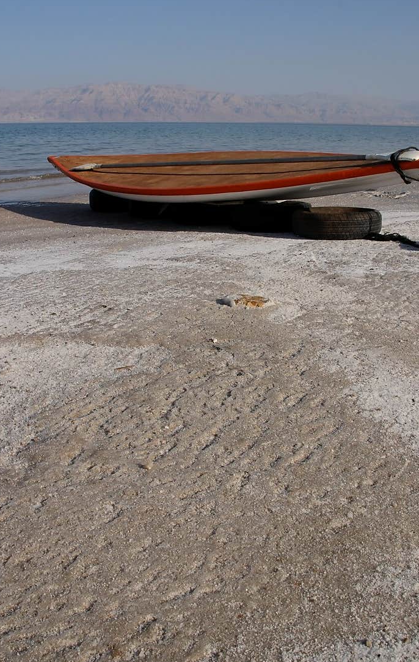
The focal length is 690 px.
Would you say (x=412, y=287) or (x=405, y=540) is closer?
(x=405, y=540)

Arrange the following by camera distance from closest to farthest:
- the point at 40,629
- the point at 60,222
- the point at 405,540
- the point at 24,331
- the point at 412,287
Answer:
1. the point at 40,629
2. the point at 405,540
3. the point at 24,331
4. the point at 412,287
5. the point at 60,222

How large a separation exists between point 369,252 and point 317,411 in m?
4.21

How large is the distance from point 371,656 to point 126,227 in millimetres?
8367

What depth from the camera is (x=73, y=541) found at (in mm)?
2793

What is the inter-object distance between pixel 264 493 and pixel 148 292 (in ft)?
10.9

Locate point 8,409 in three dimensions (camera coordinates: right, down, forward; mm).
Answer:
(-1145, 445, 3917)

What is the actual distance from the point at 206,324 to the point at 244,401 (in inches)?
53.7

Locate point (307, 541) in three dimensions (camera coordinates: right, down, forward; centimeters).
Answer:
(40, 85, 278)

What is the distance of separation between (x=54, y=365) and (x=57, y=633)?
236 cm

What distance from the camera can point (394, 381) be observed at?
4.24m

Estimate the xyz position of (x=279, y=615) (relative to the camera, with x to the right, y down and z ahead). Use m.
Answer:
(0.25, 1.00, 2.41)

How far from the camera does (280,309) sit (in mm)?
5557

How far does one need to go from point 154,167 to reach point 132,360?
22.4 ft

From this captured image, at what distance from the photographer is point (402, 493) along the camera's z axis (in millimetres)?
3094

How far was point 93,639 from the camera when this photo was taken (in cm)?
231

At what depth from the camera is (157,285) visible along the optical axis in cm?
640

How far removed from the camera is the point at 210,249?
315 inches

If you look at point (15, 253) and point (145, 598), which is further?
point (15, 253)

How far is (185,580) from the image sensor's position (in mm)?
2568

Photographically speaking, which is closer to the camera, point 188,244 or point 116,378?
point 116,378

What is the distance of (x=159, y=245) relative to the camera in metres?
8.40

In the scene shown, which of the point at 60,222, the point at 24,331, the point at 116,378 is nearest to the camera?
the point at 116,378
